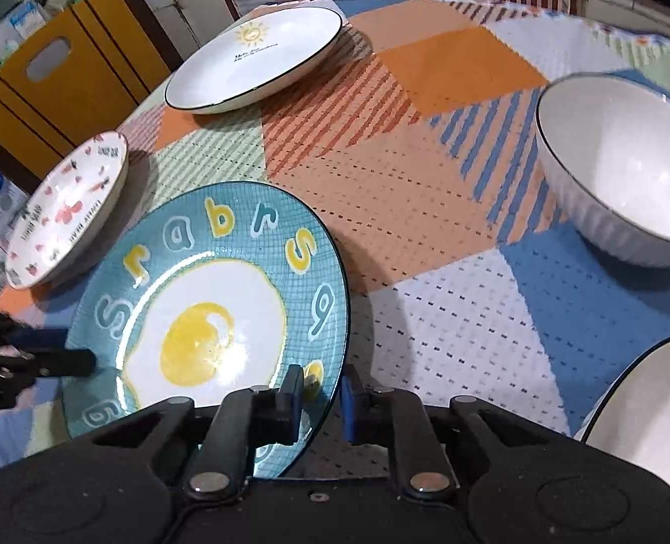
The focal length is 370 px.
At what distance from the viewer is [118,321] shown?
0.241 meters

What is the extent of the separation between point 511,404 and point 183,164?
33.0 centimetres

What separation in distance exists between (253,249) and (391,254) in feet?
0.272

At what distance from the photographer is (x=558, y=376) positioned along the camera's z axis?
0.159 metres

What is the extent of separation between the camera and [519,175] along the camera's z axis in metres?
0.219

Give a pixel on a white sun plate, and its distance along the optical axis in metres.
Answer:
(256, 58), 0.380 metres

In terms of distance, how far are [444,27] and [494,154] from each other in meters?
0.203

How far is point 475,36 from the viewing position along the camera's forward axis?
0.304 metres

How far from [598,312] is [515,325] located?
2.04 inches

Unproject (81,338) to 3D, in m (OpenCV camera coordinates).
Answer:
(-0.190, 0.048, 0.231)

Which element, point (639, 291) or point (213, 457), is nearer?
point (213, 457)

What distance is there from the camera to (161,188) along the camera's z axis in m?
0.317

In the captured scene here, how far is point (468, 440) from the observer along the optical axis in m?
0.073

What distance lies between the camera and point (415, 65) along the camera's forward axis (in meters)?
0.300

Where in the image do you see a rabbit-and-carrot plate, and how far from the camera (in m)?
(66, 207), 0.353 m

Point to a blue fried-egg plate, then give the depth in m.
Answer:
[202, 313], 0.227 m

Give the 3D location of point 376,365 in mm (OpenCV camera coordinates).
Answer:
(22, 48, 189)

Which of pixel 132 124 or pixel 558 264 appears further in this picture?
pixel 132 124

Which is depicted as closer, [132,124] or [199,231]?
[199,231]

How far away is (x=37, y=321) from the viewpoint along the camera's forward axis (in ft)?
0.989
